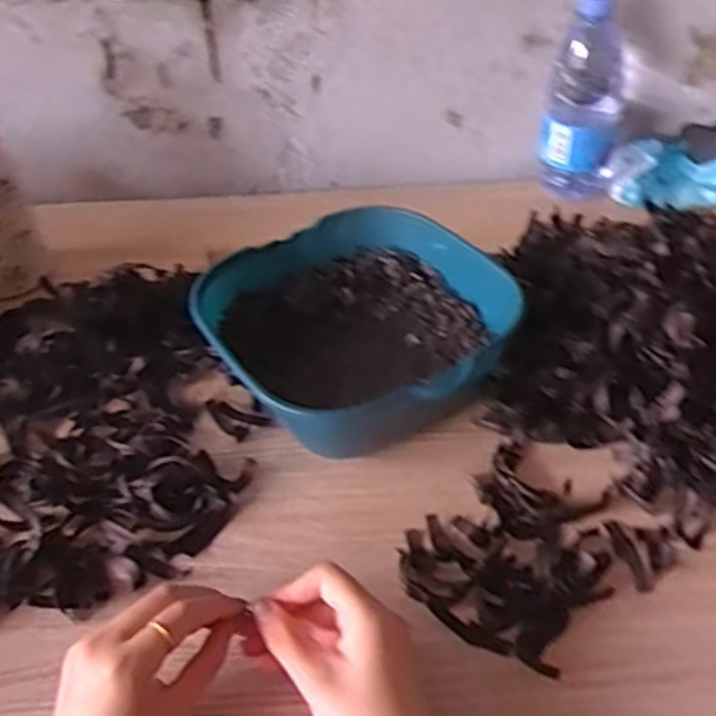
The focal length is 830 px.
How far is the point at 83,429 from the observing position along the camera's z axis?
0.63m

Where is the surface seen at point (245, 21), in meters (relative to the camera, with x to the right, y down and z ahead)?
(-0.107, -0.319, 0.773)

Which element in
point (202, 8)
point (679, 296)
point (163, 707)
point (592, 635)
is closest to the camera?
point (163, 707)

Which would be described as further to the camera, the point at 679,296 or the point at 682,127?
the point at 682,127

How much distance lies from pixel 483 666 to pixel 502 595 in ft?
0.14

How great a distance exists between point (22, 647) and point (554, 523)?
337 mm

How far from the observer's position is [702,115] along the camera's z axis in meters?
0.84

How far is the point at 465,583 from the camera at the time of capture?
1.671 ft

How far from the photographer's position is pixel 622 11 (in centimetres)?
76.5

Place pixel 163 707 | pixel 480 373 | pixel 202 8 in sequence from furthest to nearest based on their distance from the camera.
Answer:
1. pixel 202 8
2. pixel 480 373
3. pixel 163 707

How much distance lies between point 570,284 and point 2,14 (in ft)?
1.94

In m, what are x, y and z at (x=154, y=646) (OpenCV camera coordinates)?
(-0.100, 0.142, 0.415)

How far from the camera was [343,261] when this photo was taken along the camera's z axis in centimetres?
68.2

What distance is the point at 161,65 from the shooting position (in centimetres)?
79.9

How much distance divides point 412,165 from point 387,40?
0.466 ft

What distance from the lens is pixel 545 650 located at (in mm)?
479

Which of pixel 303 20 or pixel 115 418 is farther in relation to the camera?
pixel 303 20

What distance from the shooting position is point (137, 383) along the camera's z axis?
0.66 metres

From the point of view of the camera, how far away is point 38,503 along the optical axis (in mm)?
577

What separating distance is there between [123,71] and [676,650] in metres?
0.69

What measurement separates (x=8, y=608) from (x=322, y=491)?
21.1 centimetres

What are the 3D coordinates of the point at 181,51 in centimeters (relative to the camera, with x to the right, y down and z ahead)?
(-17.1, -29.8, 79.5)
